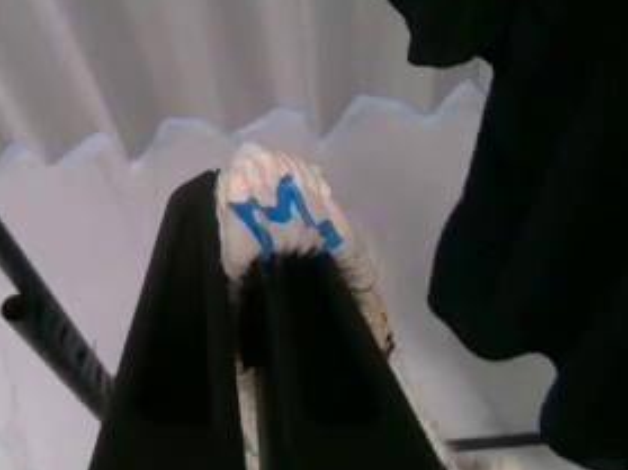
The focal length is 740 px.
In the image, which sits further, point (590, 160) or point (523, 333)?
point (523, 333)

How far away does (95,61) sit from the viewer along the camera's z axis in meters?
1.297

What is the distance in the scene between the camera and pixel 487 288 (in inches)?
30.61

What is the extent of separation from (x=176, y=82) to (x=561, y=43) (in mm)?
1067

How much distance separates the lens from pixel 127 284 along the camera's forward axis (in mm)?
1376

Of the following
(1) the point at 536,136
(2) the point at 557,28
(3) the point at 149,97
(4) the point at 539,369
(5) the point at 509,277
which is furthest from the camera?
(3) the point at 149,97

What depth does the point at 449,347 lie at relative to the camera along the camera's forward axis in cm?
129.2

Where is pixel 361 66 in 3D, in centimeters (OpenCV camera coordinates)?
(8.5, -32.3, 144.8)

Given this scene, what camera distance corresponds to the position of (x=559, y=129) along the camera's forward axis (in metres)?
0.558

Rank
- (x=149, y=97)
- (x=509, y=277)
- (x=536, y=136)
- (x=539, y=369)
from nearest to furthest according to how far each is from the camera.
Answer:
(x=536, y=136)
(x=509, y=277)
(x=539, y=369)
(x=149, y=97)

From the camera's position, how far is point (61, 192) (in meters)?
1.487

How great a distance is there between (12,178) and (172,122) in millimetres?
370

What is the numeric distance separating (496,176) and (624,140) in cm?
15.7

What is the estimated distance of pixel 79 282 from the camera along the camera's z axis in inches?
54.66

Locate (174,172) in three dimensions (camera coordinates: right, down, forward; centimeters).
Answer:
(-28.6, -12.9, 149.0)

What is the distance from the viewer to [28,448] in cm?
121.4

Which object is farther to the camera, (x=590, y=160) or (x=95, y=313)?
(x=95, y=313)

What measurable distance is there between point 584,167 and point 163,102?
1.082 m

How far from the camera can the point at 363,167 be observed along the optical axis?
1488 mm

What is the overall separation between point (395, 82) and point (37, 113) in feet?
2.310

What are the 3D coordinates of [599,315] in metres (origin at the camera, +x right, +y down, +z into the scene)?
(0.227, 0.066, 0.659)

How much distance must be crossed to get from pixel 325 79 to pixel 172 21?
31.0cm

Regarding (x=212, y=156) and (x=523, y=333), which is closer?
(x=523, y=333)
